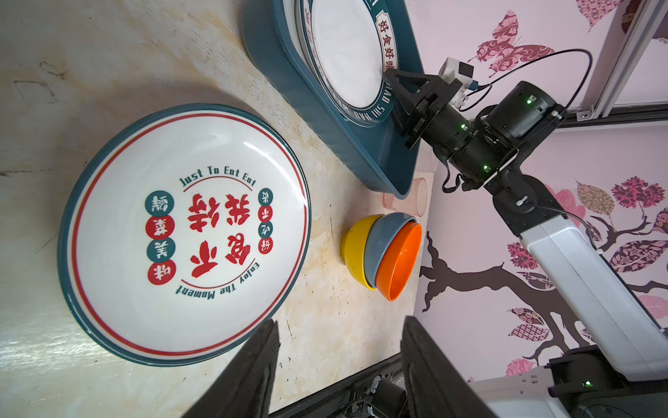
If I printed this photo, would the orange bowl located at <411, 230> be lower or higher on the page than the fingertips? higher
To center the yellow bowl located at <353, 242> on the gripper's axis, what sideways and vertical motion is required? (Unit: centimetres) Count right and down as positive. [2.9, 12.1]
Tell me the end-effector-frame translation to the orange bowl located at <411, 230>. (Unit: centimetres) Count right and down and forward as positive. [10.5, 8.8, 20.2]
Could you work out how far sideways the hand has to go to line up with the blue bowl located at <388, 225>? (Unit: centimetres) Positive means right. 7.6
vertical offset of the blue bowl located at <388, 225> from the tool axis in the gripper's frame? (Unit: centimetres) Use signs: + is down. 8.7
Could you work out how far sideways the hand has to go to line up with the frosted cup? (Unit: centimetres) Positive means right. 15.3
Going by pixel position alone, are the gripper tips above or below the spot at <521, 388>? above
